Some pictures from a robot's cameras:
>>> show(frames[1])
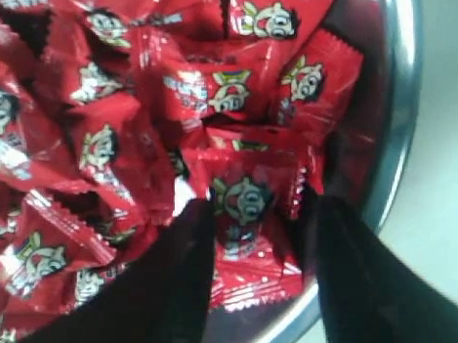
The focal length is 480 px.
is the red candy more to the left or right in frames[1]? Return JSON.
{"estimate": "right"}
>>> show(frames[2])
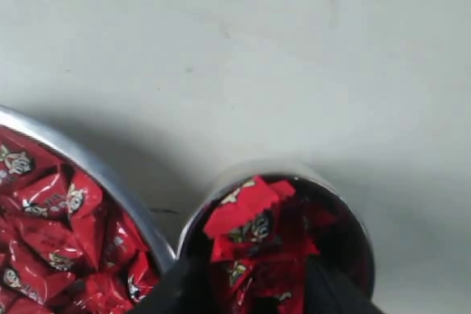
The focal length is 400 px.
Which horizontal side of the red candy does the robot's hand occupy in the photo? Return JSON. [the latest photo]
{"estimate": "right"}
